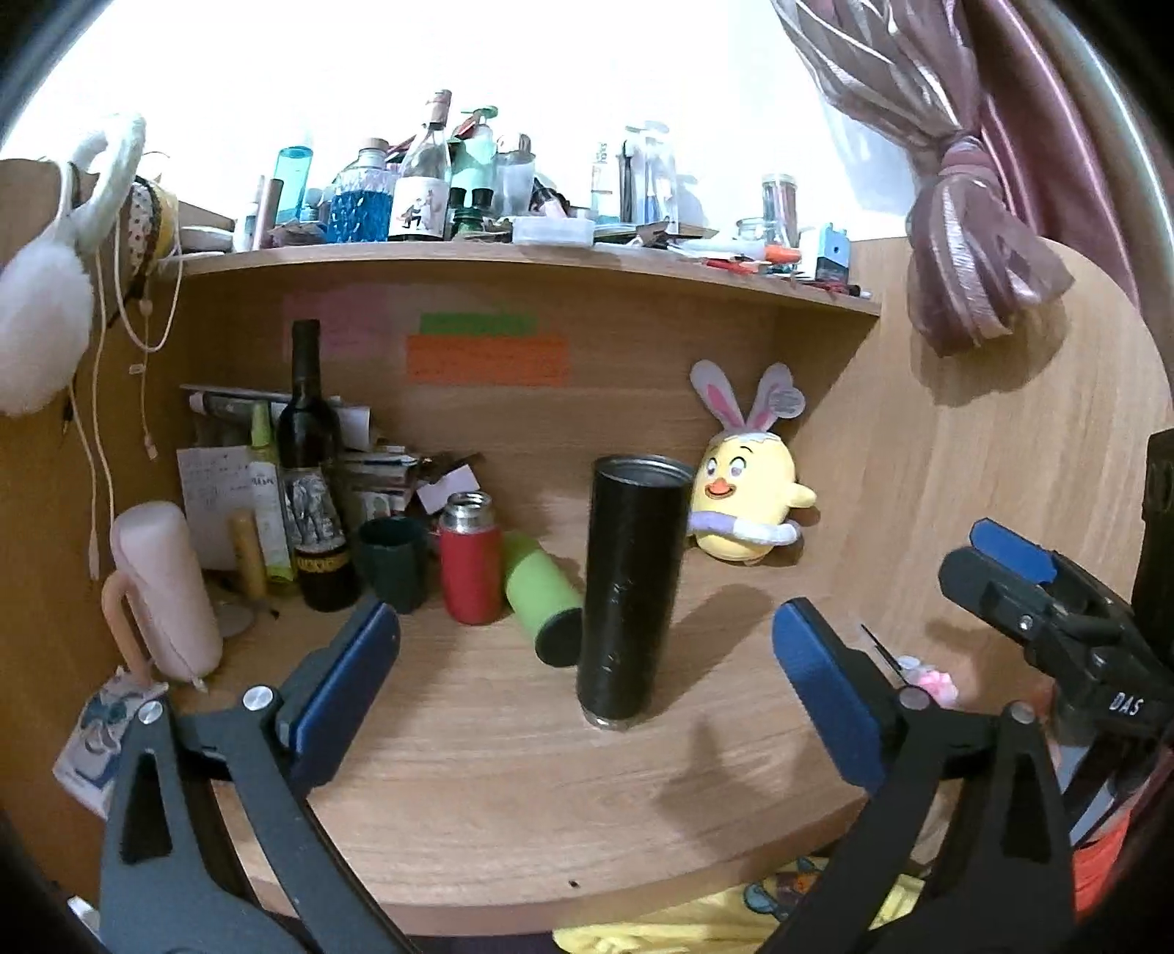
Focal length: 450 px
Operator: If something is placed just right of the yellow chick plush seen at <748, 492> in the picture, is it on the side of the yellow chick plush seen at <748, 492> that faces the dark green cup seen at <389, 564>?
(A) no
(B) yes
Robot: (A) no
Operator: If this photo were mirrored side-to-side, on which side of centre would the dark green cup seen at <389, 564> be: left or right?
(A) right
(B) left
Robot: (A) right
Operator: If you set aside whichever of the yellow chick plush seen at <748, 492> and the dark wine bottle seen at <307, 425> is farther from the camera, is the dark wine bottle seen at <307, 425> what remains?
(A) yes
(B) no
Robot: (A) yes
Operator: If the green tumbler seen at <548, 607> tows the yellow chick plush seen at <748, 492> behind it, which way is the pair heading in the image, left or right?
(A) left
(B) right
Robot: (A) left
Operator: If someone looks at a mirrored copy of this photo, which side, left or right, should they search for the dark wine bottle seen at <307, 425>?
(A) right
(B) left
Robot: (A) right
